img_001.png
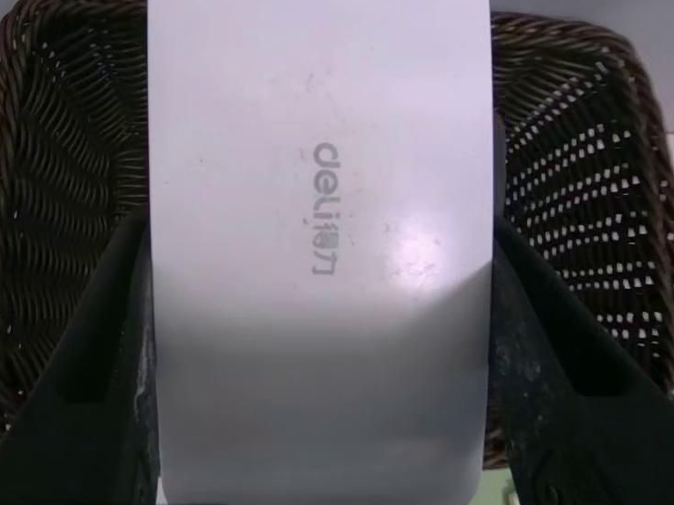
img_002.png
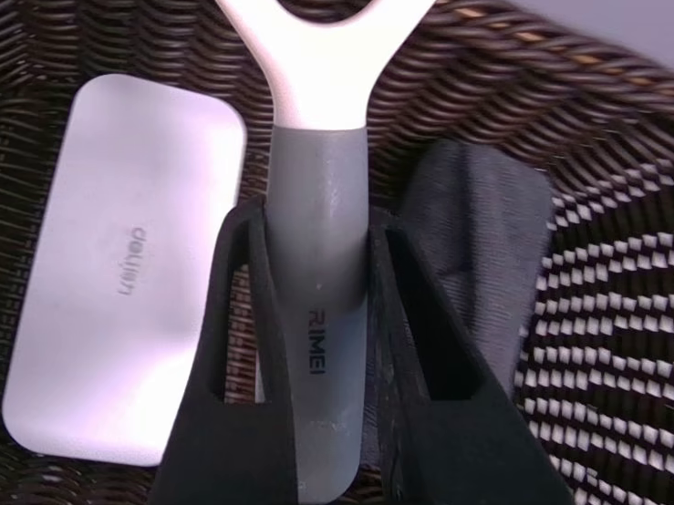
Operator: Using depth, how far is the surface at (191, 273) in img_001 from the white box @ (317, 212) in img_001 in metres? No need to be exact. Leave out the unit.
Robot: 0.03
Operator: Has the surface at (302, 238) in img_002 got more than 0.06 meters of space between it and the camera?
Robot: Yes.
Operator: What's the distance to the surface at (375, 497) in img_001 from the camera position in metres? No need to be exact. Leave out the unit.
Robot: 0.12
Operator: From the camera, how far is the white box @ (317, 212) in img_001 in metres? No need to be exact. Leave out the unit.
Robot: 0.11
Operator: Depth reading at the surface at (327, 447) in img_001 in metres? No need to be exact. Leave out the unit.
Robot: 0.12
